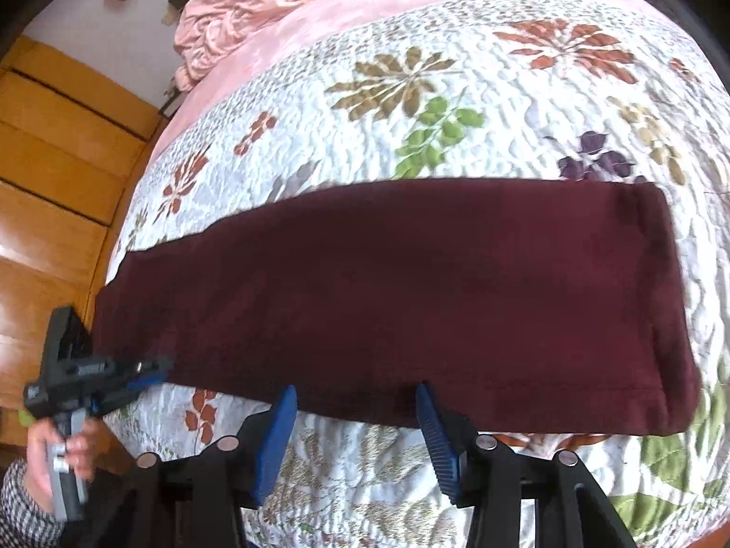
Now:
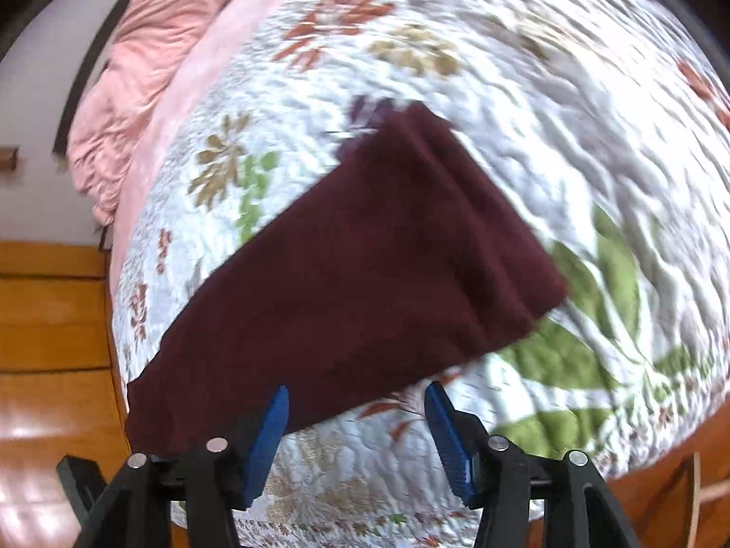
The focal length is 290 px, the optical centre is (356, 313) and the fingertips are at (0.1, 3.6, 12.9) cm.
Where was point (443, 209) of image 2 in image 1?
[668, 295]
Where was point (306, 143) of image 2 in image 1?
[523, 130]
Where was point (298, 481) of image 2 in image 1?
[337, 478]
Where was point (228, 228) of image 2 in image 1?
[378, 150]
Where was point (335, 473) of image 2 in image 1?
[401, 489]
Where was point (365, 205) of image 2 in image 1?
[594, 237]
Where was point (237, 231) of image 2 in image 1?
[394, 159]
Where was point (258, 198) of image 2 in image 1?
[441, 143]
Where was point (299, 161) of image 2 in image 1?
[512, 141]
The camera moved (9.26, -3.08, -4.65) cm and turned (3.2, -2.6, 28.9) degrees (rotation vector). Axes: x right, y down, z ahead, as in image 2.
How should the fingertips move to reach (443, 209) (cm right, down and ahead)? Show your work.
In image 1: (668, 295)
Lens distortion: too large to triangulate
Estimated depth ≈ 13.1 cm
Right of the camera ≈ 4.2 cm
Down from the camera ≈ -5.1 cm
From the fingertips = (right, down, depth) − fingertips = (4.2, -5.1, 13.1) − (0.1, 3.6, 12.9) = (4.1, -8.7, 0.2) cm
If I closed now, would that point be between the fingertips? no
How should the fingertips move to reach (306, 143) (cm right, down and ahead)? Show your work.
In image 1: (523, 130)
Lens distortion: too large to triangulate
Estimated depth ≈ 20.1 cm
Right of the camera ≈ -4.1 cm
Down from the camera ≈ -13.6 cm
From the fingertips = (right, down, depth) − fingertips = (-4.1, -13.6, 20.1) − (0.1, 3.6, 12.9) = (-4.2, -17.2, 7.2) cm
If I closed now, would that point be between the fingertips? no
